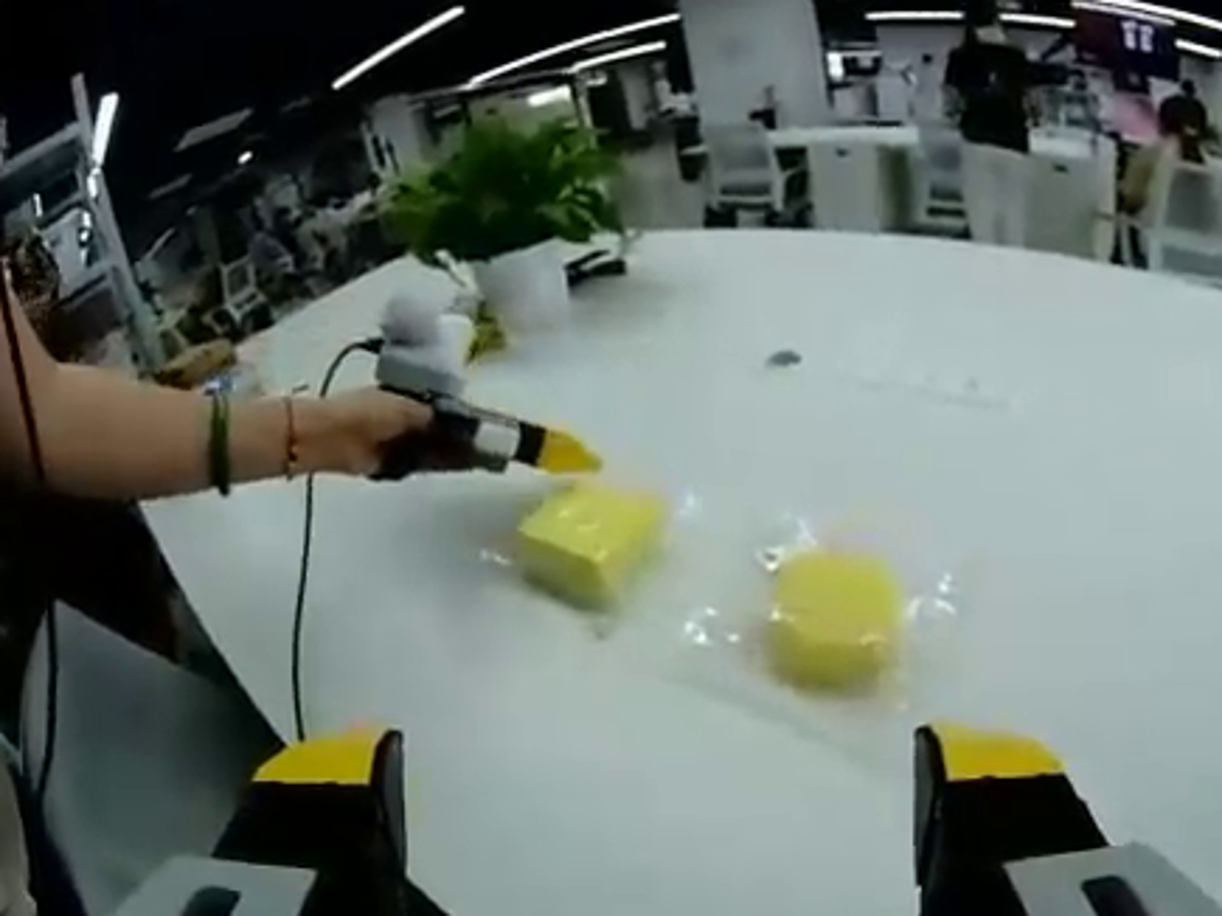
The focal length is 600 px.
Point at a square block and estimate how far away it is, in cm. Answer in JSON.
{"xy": [591, 540], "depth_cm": 39.3}
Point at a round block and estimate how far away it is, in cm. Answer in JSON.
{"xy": [832, 613], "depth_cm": 31.0}
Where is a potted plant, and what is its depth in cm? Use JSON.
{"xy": [490, 192], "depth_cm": 74.6}
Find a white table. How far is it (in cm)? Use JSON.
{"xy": [1102, 459], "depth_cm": 40.7}
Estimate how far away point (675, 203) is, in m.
4.81
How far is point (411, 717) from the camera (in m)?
0.34
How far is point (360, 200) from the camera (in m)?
4.61
